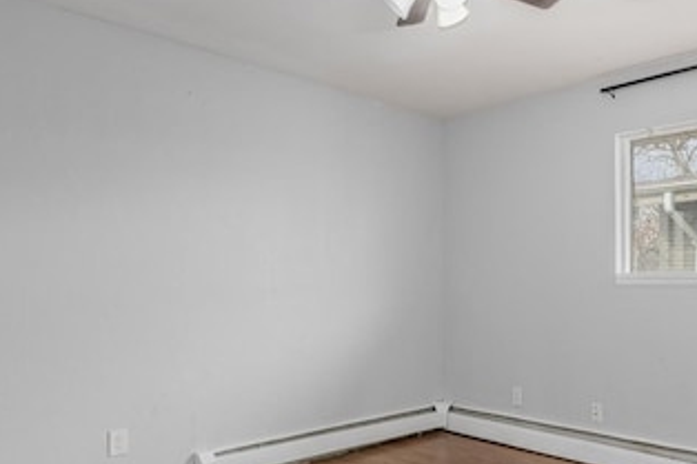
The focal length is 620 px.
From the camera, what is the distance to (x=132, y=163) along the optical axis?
3478 millimetres

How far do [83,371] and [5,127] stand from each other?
1.17 metres

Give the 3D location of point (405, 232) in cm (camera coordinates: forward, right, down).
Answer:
(468, 46, 1)

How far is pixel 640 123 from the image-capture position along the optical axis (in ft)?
11.8

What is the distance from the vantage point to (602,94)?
3.82m

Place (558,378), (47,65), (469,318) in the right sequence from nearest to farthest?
(47,65), (558,378), (469,318)

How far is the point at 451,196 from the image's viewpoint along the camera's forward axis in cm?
488

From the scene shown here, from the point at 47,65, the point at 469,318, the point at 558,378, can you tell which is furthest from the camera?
the point at 469,318

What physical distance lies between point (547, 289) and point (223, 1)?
2596 millimetres

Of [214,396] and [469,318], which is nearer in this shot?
[214,396]

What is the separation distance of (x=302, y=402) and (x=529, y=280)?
5.70 feet

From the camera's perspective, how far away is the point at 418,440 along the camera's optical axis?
4374mm

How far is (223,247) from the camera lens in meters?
3.75

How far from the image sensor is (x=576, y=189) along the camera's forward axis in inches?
155

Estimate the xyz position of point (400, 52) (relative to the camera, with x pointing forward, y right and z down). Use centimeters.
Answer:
(358, 33, -101)

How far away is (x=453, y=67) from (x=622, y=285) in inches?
66.6

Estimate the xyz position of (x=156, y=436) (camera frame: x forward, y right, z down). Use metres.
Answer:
(3.40, -0.98, 1.09)

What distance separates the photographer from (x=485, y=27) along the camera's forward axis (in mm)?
3168

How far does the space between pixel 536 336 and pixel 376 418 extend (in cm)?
127

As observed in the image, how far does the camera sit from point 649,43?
3256mm

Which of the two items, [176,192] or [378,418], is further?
[378,418]

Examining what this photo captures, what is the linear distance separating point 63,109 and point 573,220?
2.94m
